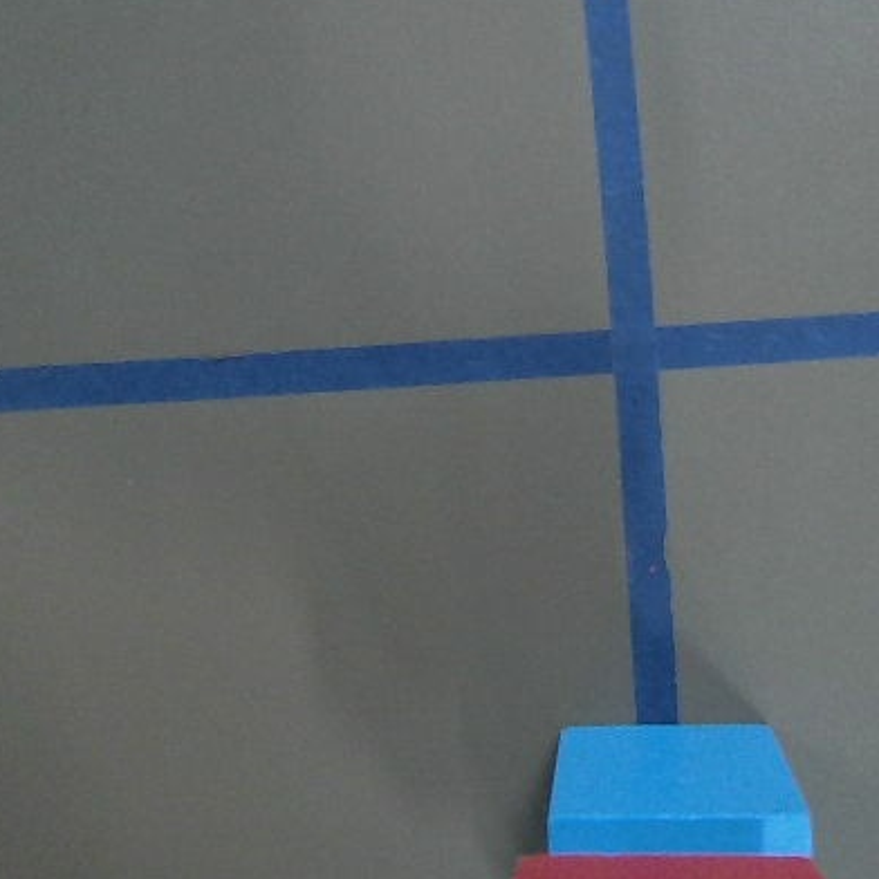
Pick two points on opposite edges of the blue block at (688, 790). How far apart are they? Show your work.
Actual size ≈ 4.7 cm
Edges: (554, 790), (799, 790)
Apparent size = 799 − 554 = 245 px
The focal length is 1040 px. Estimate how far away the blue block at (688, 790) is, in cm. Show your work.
Distance from the camera = focal length × actual size ÷ apparent size = 1040 × 4.7 ÷ 245 = 20.0 cm
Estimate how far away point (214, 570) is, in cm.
23.9
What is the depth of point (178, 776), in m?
0.241
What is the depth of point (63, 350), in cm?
23.8
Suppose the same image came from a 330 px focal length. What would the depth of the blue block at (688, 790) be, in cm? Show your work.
Distance from the camera = focal length × actual size ÷ apparent size = 330 × 4.7 ÷ 245 = 6.3 cm
